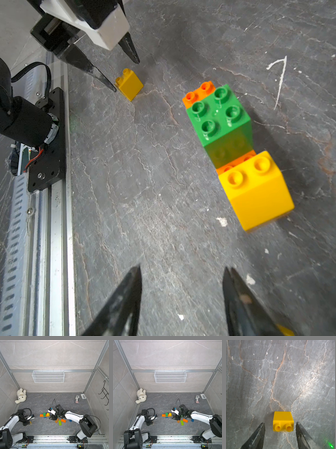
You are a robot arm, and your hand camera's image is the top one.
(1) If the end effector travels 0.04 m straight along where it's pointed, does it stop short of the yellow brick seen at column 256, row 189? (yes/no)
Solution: no
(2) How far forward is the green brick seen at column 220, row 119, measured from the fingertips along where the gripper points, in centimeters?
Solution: The green brick seen at column 220, row 119: 5.5 cm.
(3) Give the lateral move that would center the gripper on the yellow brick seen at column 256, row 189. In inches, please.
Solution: From here, 1.6 in to the right.
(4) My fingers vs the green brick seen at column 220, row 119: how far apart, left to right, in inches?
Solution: 0.8 in to the right or so.
